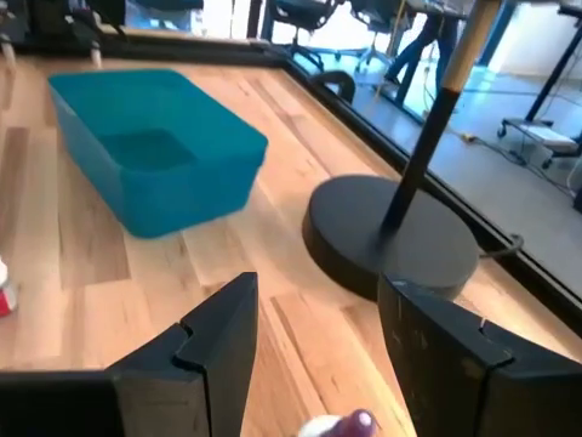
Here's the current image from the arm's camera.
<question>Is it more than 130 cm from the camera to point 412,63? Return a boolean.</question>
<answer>true</answer>
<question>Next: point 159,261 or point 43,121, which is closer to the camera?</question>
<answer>point 159,261</answer>
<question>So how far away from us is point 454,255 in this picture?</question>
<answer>32.4 cm</answer>
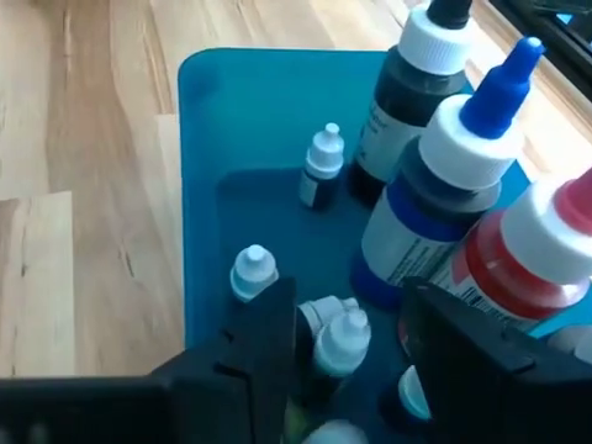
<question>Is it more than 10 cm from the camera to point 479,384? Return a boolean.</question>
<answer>false</answer>
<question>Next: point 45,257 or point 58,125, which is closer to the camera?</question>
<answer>point 45,257</answer>
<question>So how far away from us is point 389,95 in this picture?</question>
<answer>16.1 cm</answer>
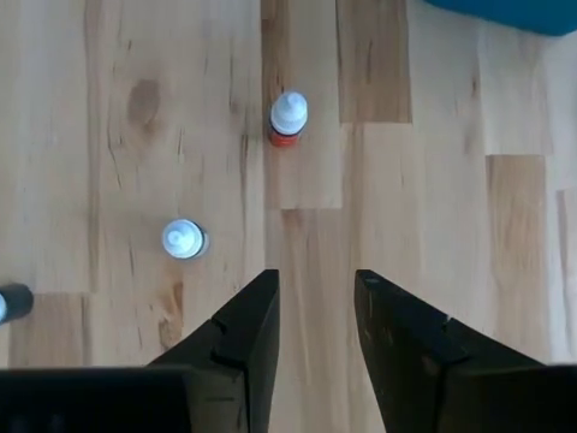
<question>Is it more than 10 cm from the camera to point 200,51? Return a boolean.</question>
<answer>true</answer>
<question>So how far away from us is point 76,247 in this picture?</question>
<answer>20.6 cm</answer>
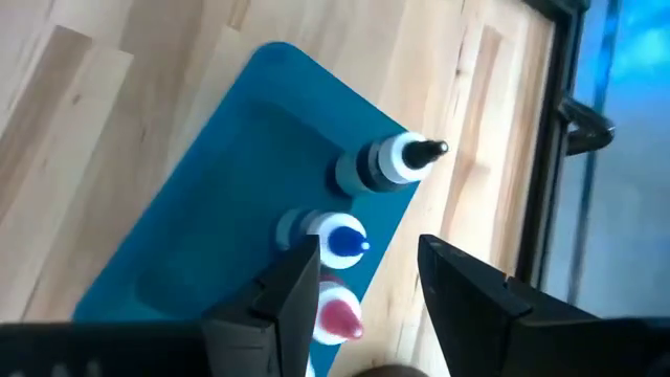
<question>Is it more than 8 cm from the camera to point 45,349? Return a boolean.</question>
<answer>false</answer>
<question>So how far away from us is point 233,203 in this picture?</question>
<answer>23.8 cm</answer>
